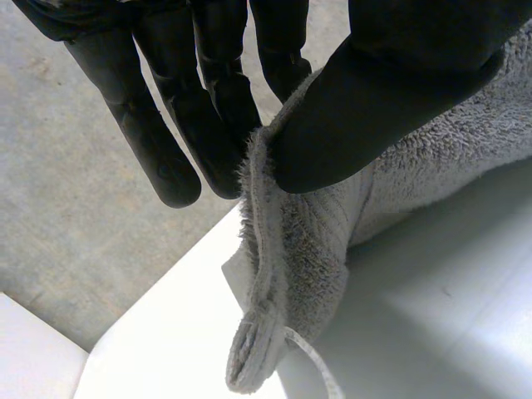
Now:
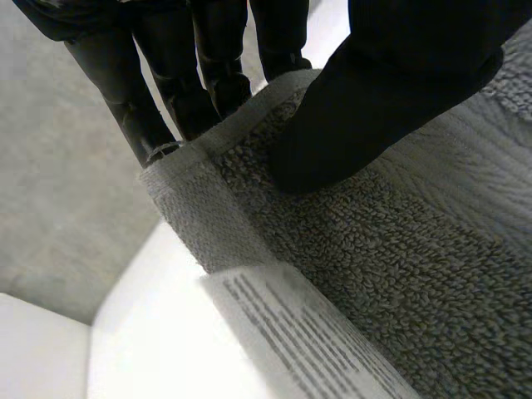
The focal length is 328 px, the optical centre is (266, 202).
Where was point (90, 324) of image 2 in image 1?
[88, 351]
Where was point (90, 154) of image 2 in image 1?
[124, 198]
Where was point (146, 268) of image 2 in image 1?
[149, 310]
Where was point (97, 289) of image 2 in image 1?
[103, 319]
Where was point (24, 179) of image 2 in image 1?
[66, 211]
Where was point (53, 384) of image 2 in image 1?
out of view
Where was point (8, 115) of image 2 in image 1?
[67, 158]
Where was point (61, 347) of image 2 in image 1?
[56, 370]
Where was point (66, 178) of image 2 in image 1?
[100, 215]
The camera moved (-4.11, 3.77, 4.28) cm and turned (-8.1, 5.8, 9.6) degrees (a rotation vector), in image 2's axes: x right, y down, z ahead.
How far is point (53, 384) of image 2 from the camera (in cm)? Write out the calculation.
Same point in image 1: out of view, so can't triangulate
Depth ≈ 39.8 cm
